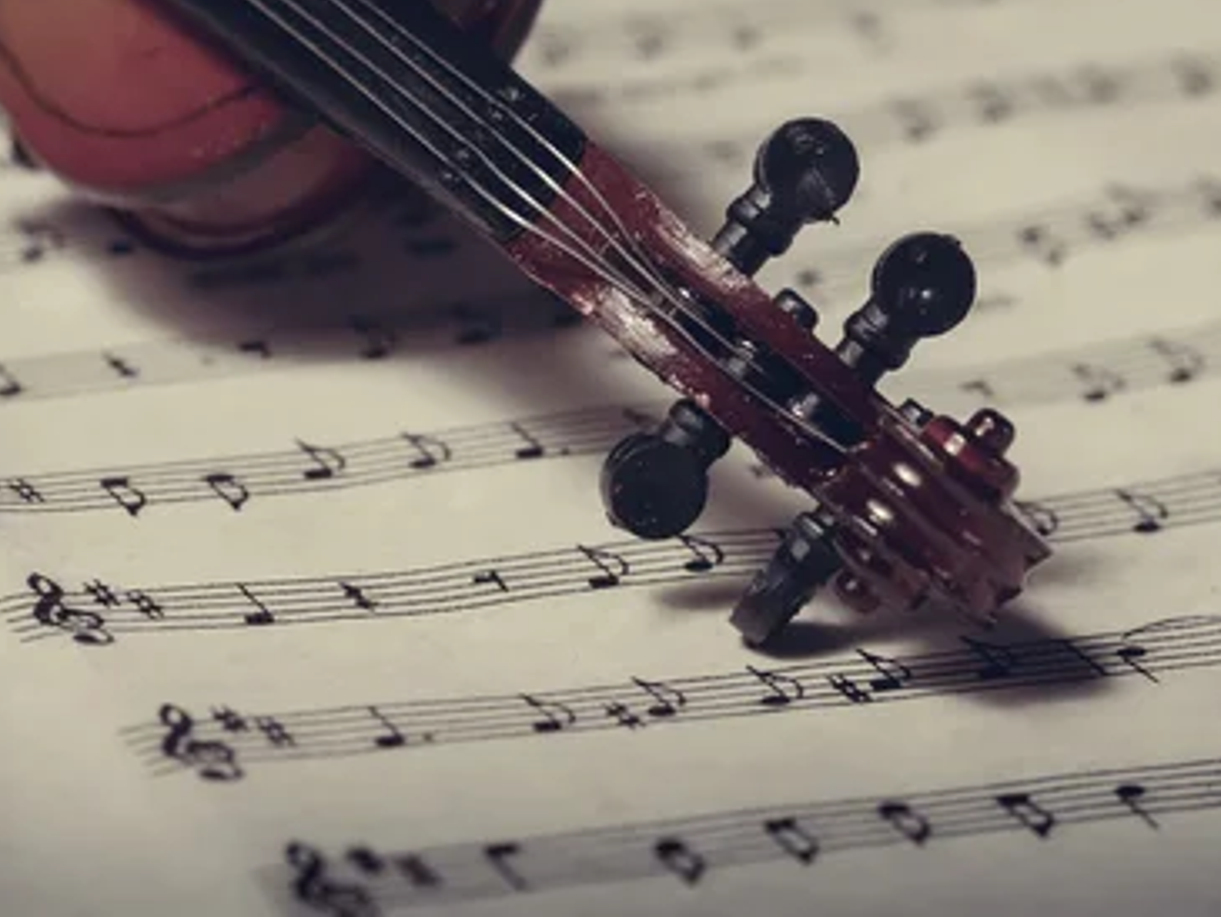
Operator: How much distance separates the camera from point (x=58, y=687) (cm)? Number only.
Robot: 26.8
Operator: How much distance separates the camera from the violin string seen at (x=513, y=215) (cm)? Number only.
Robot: 27.1
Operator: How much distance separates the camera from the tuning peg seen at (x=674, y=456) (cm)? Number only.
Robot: 26.2
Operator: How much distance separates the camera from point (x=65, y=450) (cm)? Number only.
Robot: 28.9
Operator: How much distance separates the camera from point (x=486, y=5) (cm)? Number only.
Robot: 28.5
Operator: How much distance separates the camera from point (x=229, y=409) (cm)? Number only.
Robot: 29.4
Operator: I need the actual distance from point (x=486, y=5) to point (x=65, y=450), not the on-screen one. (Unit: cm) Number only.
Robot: 5.1
